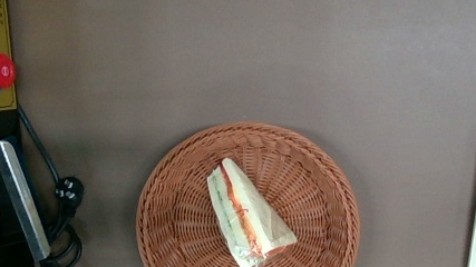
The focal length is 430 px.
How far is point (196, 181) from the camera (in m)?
0.595
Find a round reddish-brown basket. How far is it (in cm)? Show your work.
Pixel: (187, 259)
Opposite edges: (137, 227), (358, 227)
Size in pixels = 358 − 137 = 221 px
Actual size ≈ 29.0 cm
Distance from the camera = focal length × actual size ÷ size in pixels = 430 × 29.0 ÷ 221 = 56.4 cm
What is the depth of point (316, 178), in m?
0.589
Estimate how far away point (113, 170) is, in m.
0.607
